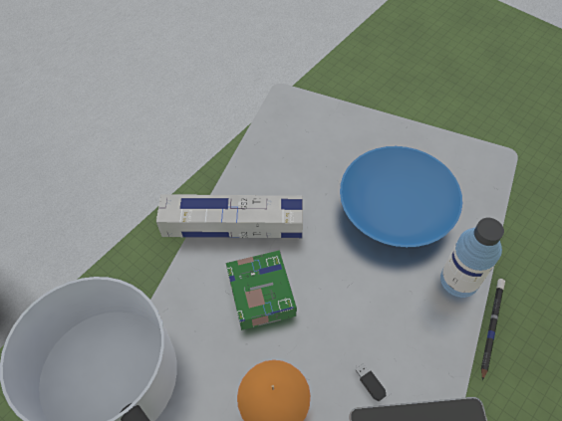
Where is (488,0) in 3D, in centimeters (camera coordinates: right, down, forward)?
(39.3, -39.7, 103.9)

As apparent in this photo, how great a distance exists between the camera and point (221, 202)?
0.749 m

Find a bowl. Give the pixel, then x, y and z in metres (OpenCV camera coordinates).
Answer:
[401,196], at (0.174, -0.020, 0.795)

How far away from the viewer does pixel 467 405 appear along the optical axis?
63.2 centimetres

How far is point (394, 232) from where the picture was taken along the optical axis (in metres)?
0.763

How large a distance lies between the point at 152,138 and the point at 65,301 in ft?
4.630

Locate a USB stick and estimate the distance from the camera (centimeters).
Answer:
(371,383), 64.6 centimeters

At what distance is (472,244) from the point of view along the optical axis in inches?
24.83

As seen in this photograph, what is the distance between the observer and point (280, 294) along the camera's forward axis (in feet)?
2.255

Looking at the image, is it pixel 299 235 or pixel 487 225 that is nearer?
pixel 487 225

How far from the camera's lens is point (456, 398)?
2.092 feet

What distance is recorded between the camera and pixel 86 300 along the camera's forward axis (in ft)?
2.185

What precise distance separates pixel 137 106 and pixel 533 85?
4.984ft

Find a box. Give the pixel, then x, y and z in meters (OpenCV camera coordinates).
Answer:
(261, 290), at (-0.024, 0.100, 0.691)

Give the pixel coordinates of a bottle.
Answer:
(472,258)

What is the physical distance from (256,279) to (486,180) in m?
0.379

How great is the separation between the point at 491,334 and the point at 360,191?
0.858 ft

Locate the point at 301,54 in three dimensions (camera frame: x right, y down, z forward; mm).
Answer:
(83, -630, 2227)

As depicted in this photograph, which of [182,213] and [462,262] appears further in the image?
[182,213]

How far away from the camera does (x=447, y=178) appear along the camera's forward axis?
0.782 meters
